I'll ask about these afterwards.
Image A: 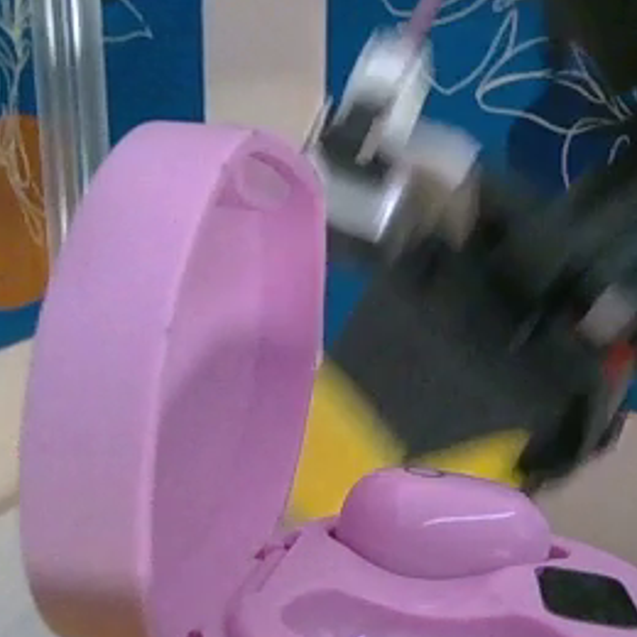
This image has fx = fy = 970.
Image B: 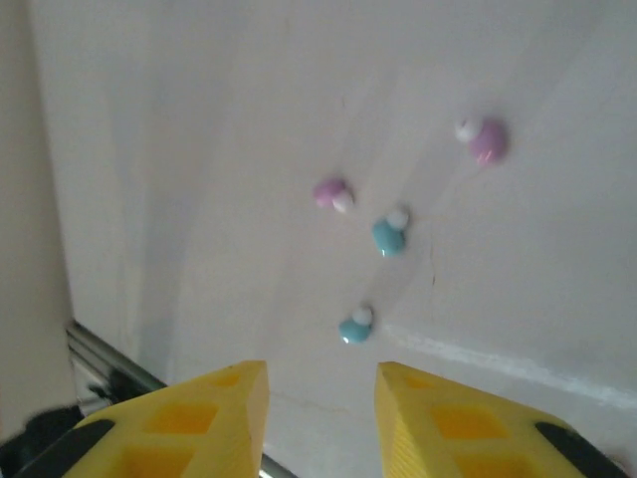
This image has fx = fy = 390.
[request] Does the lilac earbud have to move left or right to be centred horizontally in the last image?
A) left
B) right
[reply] A
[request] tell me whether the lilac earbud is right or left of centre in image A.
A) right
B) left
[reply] A
